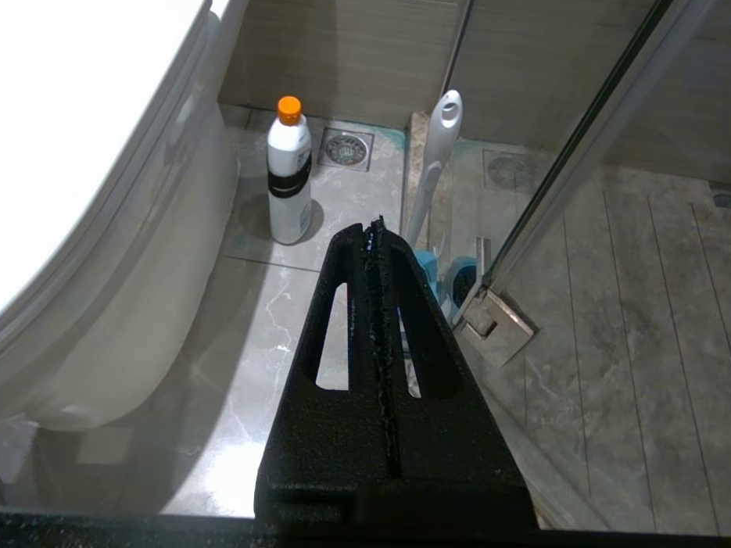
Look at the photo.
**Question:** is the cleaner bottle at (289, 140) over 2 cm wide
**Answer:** yes

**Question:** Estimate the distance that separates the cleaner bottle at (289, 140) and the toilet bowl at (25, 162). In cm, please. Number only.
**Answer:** 35.4

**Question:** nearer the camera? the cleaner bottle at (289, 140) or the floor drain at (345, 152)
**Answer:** cleaner bottle

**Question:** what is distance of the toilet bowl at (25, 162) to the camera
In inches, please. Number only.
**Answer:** 14.1

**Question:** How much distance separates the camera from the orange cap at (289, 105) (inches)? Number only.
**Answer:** 25.2

